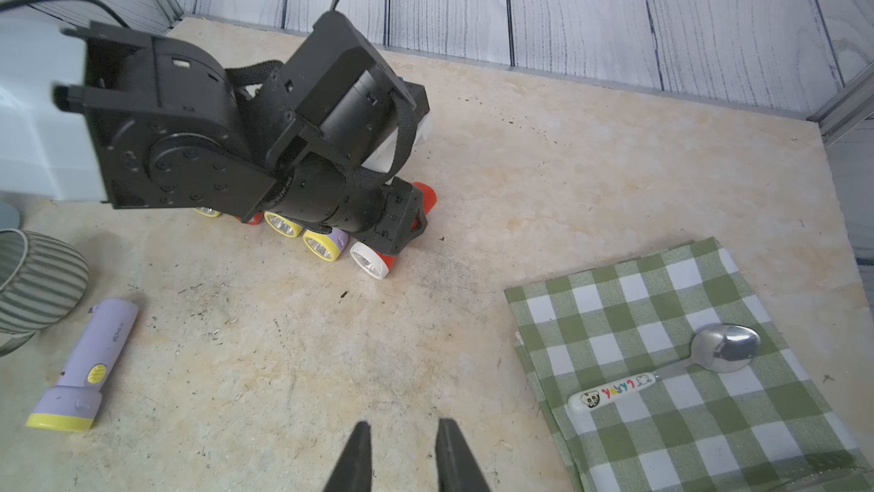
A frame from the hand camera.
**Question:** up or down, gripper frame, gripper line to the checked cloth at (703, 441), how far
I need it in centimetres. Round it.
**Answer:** 16 down

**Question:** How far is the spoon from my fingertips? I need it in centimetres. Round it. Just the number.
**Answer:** 33

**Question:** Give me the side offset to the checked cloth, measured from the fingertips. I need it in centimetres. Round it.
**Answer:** 24 right

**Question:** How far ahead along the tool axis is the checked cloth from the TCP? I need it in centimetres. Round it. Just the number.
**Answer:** 11

